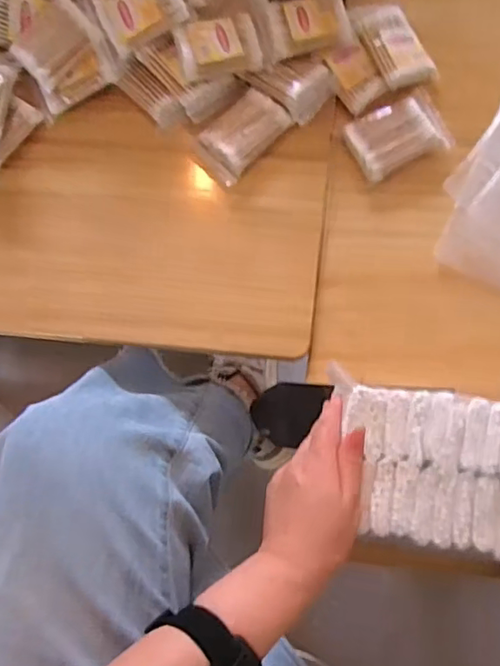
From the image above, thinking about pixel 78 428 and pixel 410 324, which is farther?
pixel 410 324

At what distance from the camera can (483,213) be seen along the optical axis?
1.795 ft

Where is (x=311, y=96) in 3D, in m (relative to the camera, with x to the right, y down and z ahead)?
(0.059, -0.218, 0.571)

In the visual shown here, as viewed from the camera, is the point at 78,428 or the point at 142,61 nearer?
the point at 78,428

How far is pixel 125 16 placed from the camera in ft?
1.851

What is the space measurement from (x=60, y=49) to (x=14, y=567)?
0.468 m

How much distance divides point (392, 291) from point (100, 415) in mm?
287

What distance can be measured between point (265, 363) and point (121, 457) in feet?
1.530

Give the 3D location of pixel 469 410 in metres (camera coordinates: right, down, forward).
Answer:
(0.168, 0.061, 0.432)

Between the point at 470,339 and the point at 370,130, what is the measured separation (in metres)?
0.216

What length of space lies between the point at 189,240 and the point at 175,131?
105 millimetres

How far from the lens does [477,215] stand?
0.547 meters

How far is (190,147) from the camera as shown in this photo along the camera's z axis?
0.575m

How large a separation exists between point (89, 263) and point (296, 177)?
8.60 inches

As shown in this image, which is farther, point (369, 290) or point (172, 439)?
point (369, 290)

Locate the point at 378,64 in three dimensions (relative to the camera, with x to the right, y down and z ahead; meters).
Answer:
(0.122, -0.248, 0.574)

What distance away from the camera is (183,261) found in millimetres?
566

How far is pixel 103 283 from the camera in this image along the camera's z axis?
581mm

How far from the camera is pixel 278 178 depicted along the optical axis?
56.4 cm

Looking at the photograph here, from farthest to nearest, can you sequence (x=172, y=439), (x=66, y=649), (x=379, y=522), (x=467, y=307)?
(x=467, y=307) → (x=172, y=439) → (x=379, y=522) → (x=66, y=649)

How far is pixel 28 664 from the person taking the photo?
0.370m

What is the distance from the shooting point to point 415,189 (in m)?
0.556

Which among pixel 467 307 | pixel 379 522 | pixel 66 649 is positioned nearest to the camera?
pixel 66 649
